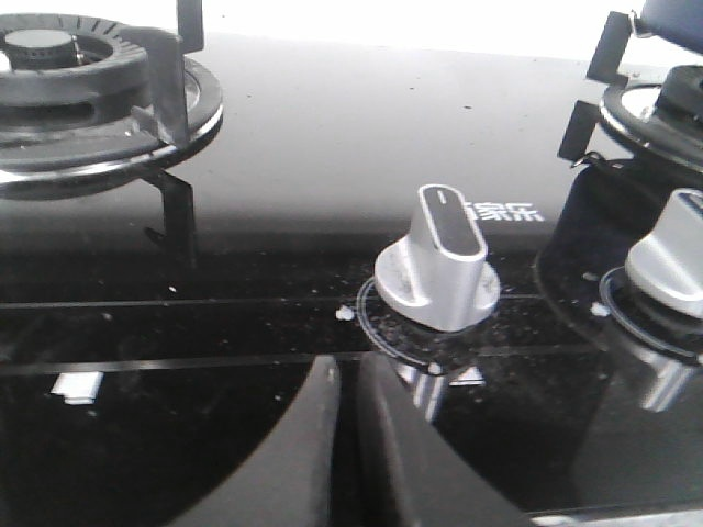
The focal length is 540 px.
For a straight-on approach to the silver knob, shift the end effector 2.8 centimetres to the right and 0.4 centimetres up.
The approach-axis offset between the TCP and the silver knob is 5.3 centimetres.
